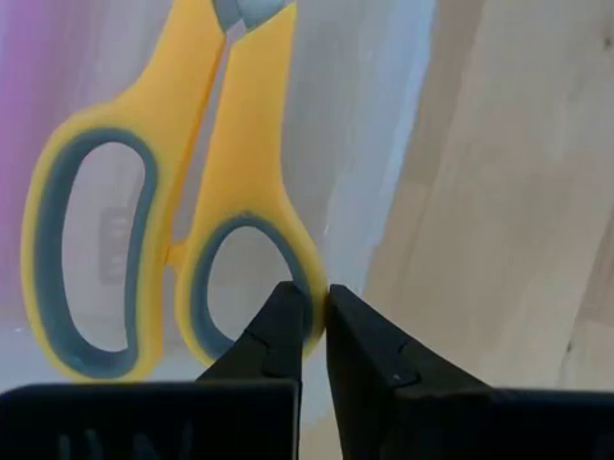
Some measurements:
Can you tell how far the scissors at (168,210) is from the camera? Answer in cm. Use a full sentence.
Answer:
From where the picture was taken, the scissors at (168,210) is about 8.9 cm away.
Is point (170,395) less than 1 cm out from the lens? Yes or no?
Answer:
No.
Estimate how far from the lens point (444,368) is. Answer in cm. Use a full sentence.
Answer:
Along the camera's viewing axis, point (444,368) is 6.5 cm out.
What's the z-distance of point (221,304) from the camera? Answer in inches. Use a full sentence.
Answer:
Point (221,304) lies at roughly 6.6 in from the camera.
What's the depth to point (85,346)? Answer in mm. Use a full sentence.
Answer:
The estimated depth of point (85,346) from the camera is 101 mm.
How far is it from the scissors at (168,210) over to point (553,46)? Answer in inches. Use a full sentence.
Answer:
The direct distance between the scissors at (168,210) and point (553,46) works out to 7.5 in.
